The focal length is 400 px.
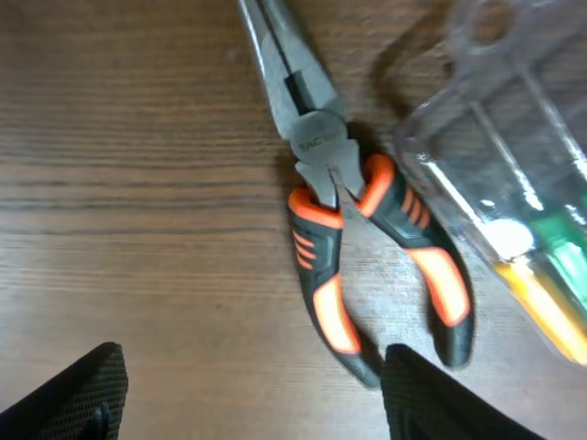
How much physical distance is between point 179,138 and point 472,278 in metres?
0.12

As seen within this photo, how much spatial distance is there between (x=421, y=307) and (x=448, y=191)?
0.05 m

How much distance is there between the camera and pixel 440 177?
0.12m

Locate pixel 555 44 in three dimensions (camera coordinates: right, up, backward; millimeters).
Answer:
(70, 47, -114)

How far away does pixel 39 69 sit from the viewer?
11.1cm

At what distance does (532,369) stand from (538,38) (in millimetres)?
135

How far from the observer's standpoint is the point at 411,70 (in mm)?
116

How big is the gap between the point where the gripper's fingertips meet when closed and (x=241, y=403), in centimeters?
11.1

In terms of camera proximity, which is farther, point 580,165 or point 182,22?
point 580,165

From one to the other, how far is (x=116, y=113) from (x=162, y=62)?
2.2 cm

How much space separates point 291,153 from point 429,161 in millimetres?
42

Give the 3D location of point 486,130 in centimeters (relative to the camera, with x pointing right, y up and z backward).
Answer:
(5.7, 2.7, -12.5)

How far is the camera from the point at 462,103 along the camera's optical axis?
0.12m

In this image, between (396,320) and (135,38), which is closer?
(135,38)

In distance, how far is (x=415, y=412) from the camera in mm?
79

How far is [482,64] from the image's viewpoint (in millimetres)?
116

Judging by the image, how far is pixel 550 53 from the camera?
115 millimetres

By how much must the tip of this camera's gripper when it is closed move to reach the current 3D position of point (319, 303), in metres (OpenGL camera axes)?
(0.019, 0.005, -0.046)

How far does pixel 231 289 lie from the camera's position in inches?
6.08

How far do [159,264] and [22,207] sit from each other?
5.4 cm

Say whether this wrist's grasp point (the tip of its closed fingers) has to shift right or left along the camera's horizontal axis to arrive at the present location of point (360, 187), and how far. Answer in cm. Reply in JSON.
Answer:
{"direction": "right", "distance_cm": 2.9}

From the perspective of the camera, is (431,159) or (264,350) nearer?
(431,159)

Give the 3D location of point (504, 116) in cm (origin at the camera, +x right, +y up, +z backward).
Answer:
(6.2, 3.0, -12.3)

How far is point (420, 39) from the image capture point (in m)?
0.11

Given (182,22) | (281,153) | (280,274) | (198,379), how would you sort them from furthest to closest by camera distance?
(198,379), (280,274), (281,153), (182,22)

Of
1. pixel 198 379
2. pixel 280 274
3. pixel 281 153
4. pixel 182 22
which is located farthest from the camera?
pixel 198 379

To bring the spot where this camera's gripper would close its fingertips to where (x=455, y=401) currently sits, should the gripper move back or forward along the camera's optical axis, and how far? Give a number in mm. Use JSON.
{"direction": "back", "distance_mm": 27}
